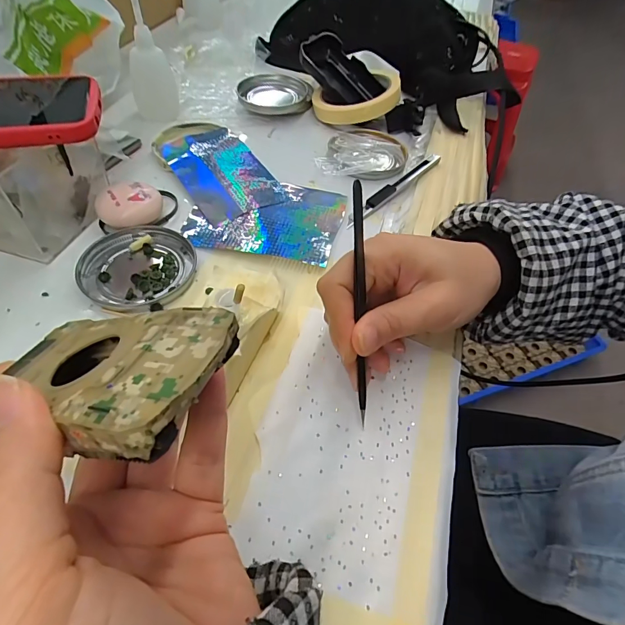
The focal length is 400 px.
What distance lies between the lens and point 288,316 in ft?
0.910

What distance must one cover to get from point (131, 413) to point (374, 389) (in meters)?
0.167

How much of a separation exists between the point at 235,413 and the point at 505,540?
293 millimetres

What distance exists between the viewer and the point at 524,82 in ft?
4.967

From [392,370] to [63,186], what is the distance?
0.871ft

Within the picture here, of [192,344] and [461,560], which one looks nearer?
[192,344]

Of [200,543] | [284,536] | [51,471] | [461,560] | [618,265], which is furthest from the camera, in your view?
[461,560]

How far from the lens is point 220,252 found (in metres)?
0.307

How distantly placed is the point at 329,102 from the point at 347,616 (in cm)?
45.3

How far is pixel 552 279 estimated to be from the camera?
0.243 meters

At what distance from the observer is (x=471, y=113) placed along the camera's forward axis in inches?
19.61

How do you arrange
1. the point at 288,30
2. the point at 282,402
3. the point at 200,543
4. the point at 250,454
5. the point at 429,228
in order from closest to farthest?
the point at 200,543 < the point at 250,454 < the point at 282,402 < the point at 429,228 < the point at 288,30

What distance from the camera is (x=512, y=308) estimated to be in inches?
9.94

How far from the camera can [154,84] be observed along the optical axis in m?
0.407

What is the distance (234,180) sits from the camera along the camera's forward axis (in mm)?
358

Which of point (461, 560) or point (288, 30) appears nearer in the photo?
point (461, 560)

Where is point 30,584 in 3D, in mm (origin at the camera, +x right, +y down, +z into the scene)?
(-58, 56, 83)

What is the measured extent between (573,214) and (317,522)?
10.22 inches

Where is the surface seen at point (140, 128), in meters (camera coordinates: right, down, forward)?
(-0.191, -0.203, 0.444)

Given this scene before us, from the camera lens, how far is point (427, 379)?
0.253 metres

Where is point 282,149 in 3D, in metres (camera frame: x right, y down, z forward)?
(-0.032, -0.174, 0.428)

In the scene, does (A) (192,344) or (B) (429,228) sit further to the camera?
(B) (429,228)

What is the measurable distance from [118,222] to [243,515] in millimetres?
231
